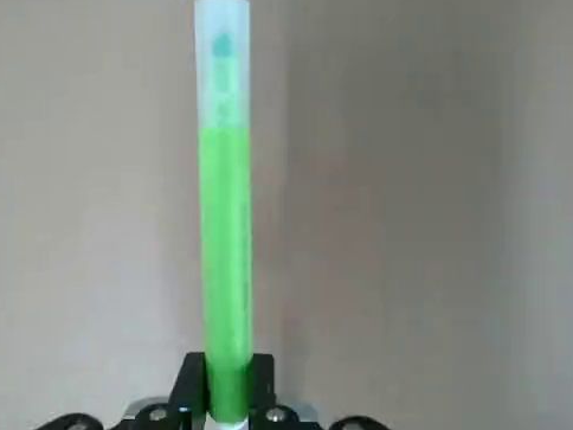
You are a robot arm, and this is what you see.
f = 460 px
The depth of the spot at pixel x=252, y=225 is 307 millimeters.
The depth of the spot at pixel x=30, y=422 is 299 millimeters.
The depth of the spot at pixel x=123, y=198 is 300 millimeters.
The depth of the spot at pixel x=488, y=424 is 323 millimeters.
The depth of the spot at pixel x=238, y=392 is 142 millimeters.
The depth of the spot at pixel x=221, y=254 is 137 millimeters.
